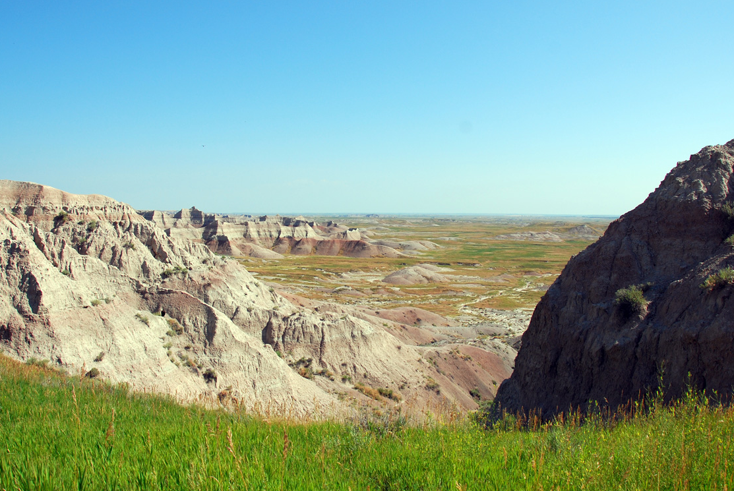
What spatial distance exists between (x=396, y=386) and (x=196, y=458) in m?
24.0

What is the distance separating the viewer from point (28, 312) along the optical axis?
53.6 ft

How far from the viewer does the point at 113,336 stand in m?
18.2

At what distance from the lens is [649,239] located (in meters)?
16.0

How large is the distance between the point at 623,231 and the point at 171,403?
1657cm

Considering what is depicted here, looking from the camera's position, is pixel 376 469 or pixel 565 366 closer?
pixel 376 469

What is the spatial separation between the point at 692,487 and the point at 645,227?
14.8 meters

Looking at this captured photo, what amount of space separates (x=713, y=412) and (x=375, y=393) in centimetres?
2054

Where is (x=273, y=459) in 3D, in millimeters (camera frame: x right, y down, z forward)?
(-939, 2137, 4247)

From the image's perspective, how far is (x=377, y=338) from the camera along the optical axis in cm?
2884

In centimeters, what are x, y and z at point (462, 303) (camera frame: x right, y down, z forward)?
(1418, 867, 6432)

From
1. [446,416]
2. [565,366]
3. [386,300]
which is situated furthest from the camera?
[386,300]

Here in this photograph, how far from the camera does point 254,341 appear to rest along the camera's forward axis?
74.1 ft

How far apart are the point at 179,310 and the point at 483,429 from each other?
1828 centimetres

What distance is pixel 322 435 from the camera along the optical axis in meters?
5.92

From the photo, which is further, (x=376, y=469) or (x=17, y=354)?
(x=17, y=354)

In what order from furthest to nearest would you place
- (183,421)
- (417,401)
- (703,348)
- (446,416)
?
(417,401) > (703,348) > (446,416) > (183,421)

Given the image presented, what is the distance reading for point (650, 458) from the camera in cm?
434

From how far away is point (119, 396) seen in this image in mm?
7990

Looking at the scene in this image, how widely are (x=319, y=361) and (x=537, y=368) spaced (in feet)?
44.6

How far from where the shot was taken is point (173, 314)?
22.0 m

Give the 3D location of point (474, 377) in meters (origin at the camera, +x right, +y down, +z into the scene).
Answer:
(7.70, 9.56, 31.21)

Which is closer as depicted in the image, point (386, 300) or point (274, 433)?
point (274, 433)
